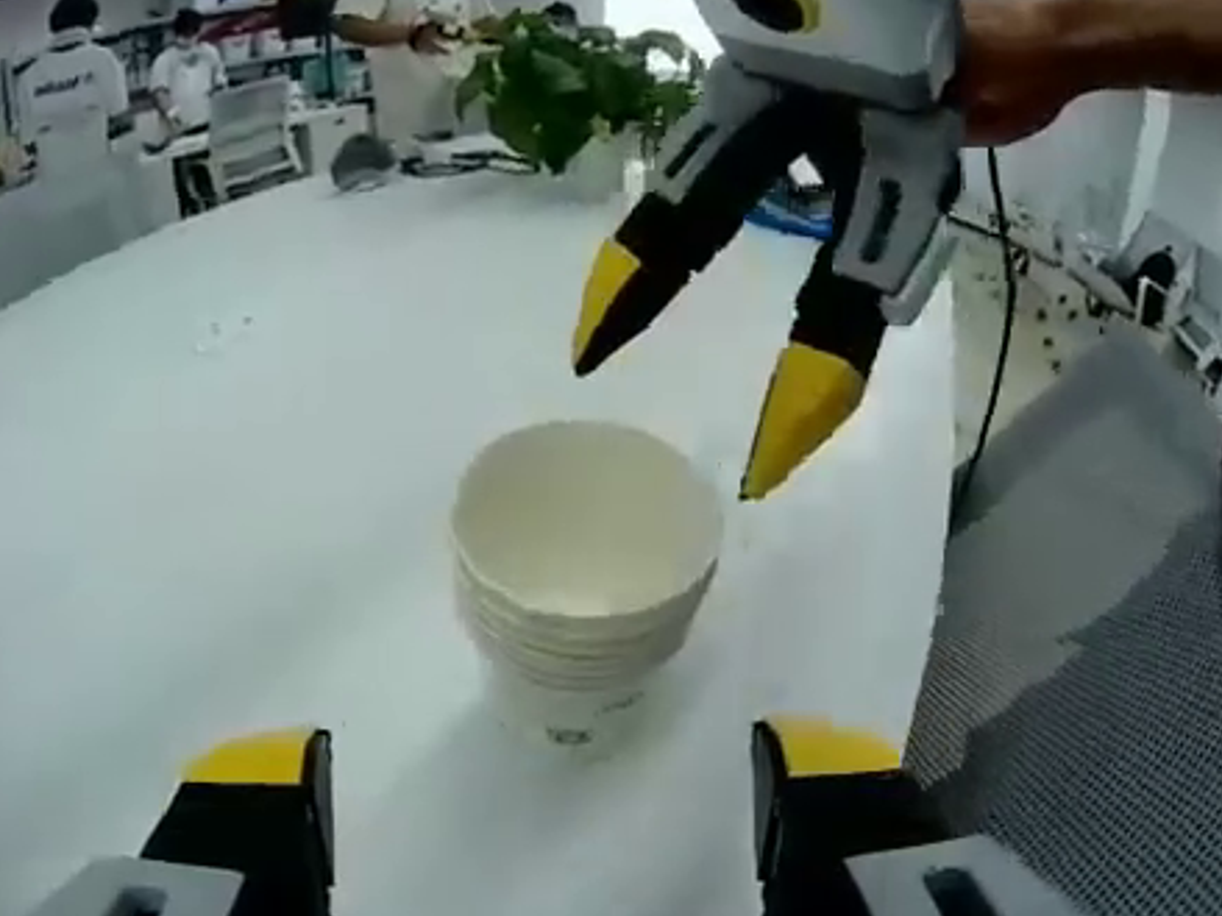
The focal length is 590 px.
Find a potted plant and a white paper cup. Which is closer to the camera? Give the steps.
Potted plant: pixel (566, 96), depth ≈ 67.9 cm
White paper cup: pixel (585, 527), depth ≈ 16.0 cm
Compare the depths: 16.0 < 67.9
Closer: white paper cup
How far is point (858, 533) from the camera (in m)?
0.297
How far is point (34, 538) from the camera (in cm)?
28.7
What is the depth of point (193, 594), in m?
0.265
